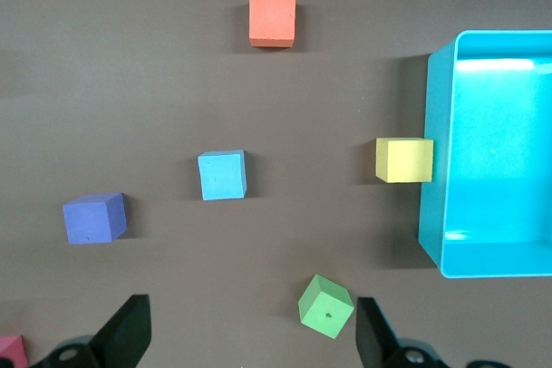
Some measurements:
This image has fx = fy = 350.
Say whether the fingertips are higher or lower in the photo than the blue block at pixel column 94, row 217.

lower

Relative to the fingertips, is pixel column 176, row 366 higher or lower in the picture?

lower

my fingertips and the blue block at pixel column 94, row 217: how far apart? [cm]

roughly 42 cm

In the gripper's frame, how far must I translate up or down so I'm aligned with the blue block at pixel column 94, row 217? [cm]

4 cm down

